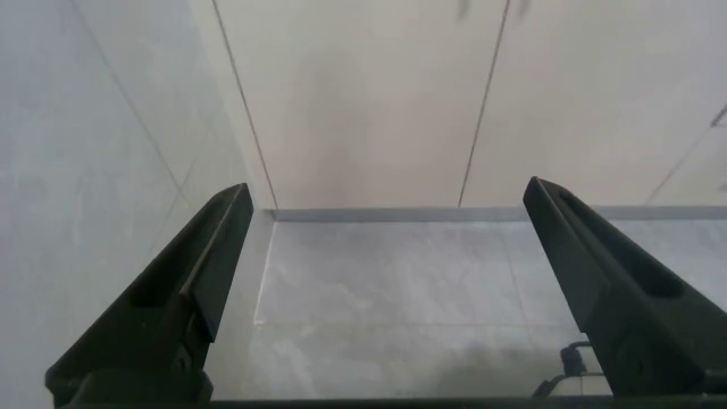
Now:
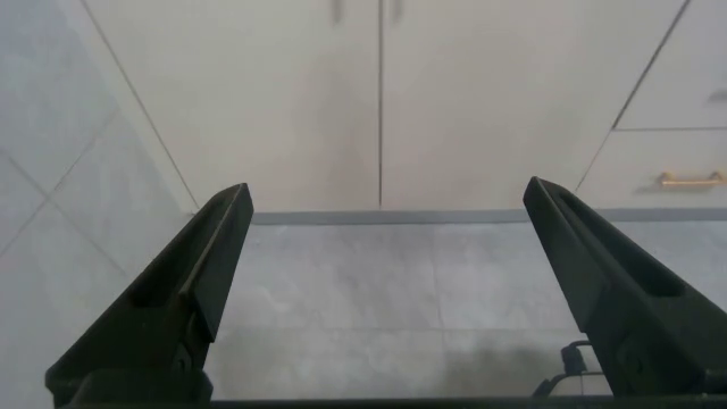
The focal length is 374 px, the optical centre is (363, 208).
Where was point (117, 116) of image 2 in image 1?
[224, 110]
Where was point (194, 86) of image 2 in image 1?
[304, 81]
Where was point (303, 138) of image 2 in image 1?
[400, 133]
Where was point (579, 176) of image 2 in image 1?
[666, 172]
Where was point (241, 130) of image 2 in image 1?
[340, 125]
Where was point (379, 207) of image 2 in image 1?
[459, 204]
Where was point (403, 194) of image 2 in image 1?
[484, 191]
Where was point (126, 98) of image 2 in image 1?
[233, 92]
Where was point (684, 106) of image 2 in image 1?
out of view
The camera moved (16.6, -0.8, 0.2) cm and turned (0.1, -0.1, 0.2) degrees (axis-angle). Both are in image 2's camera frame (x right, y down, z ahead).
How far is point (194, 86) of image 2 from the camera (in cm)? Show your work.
Same point in image 1: (304, 81)
Lens distortion: small
Corrected for the turn = (304, 81) rotated by (-0.1, 0.1, -0.2) degrees = (304, 82)
Disparity in x = 304 - 194 = 110 px
Pixels from centre = 304 - 363 = -59 px
Depth = (focal length · move right - pixels from centre · move ahead) / disparity = (374 · 16.6 - (-59) · 0.2) / 110 = (6208.4 - (-11.8)) / 110 = 6220.2 / 110 = 56.5 cm
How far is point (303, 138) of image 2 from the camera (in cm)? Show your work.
Same point in image 1: (400, 133)
Lens distortion: small
Corrected for the turn = (400, 133) rotated by (-0.1, 0.1, -0.2) degrees = (400, 134)
Disparity in x = 400 - 303 = 97 px
Pixels from centre = 400 - 363 = 37 px
Depth = (focal length · move right - pixels from centre · move ahead) / disparity = (374 · 16.6 - 37 · 0.2) / 97 = (6208.4 - 7.4) / 97 = 6201 / 97 = 63.9 cm
